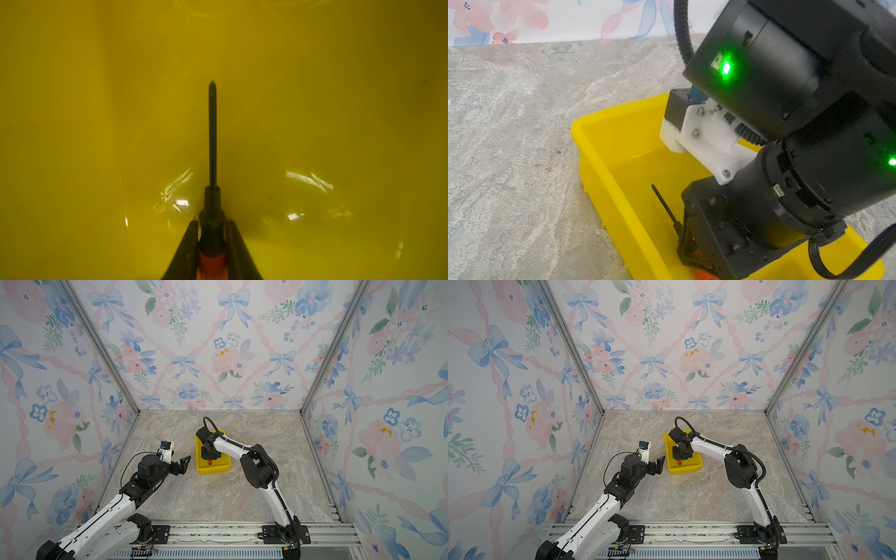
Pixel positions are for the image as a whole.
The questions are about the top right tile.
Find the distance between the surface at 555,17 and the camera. 0.508 meters
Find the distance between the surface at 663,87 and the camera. 0.487 meters
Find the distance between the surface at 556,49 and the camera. 0.490 meters
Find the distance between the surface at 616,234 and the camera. 0.273 meters
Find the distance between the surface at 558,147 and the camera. 0.361 meters
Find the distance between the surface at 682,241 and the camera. 0.275 meters
